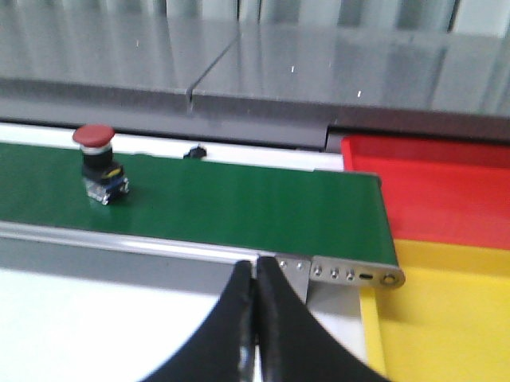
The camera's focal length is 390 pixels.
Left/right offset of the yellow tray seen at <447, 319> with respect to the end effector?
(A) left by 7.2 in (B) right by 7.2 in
(B)
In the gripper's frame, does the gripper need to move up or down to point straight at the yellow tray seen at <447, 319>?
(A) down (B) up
(A)
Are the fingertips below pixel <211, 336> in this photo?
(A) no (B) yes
(A)
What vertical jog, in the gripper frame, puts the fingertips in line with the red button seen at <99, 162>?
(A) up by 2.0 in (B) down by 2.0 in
(B)
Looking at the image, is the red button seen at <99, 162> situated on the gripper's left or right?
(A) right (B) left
(B)
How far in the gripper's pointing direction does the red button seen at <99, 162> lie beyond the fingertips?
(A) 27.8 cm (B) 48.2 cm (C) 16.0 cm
(A)
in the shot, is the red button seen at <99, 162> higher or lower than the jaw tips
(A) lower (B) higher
(B)
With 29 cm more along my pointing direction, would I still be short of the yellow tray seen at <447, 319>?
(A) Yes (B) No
(B)
